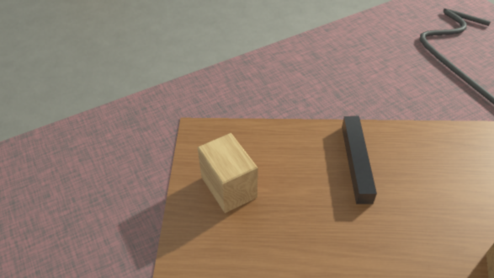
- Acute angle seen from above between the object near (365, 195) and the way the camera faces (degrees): 0
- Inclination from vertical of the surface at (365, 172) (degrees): 90
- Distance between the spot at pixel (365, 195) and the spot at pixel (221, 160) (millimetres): 130
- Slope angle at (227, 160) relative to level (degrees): 0
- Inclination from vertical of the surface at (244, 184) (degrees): 0
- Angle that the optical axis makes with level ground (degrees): 48
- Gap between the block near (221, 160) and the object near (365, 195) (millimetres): 89
